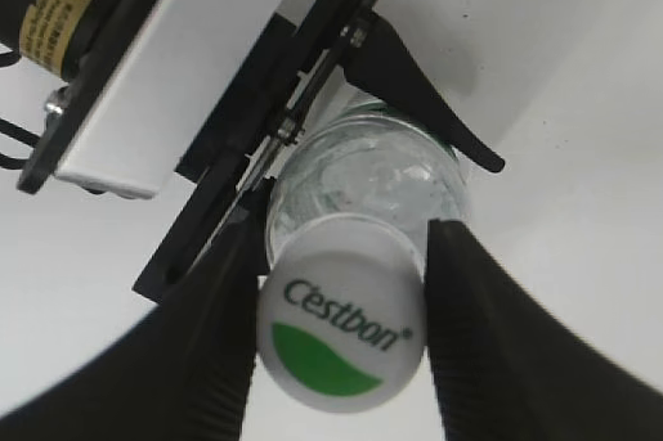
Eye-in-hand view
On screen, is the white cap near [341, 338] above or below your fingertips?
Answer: below
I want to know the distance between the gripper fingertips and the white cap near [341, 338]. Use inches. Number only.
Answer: 0.9
